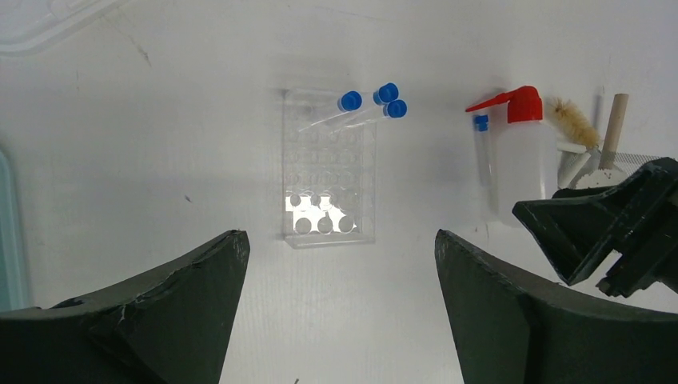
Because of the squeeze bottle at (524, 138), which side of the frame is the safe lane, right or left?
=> left
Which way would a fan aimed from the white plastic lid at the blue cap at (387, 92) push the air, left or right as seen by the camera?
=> right
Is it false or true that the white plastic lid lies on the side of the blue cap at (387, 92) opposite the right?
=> true
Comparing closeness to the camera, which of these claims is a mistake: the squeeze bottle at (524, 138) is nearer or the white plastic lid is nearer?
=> the squeeze bottle is nearer
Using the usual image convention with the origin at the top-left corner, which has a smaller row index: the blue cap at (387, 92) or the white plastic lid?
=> the white plastic lid
